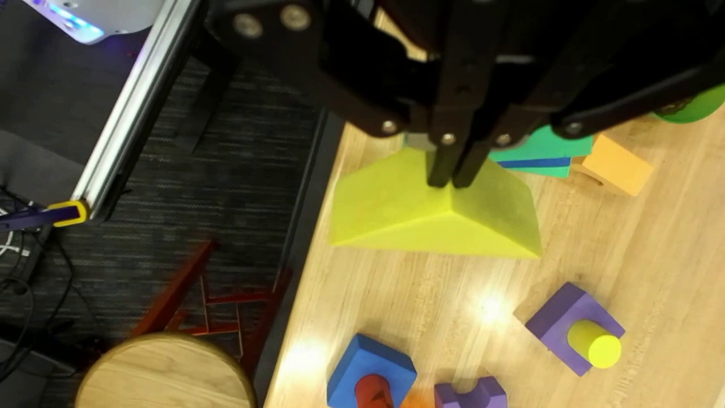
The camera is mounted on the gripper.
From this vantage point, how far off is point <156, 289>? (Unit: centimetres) 136 cm.
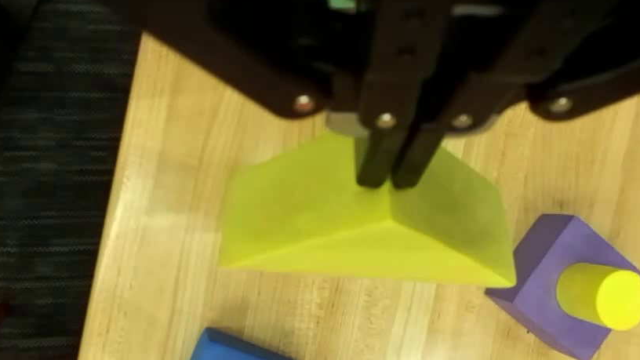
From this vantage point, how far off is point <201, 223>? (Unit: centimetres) 36 cm.
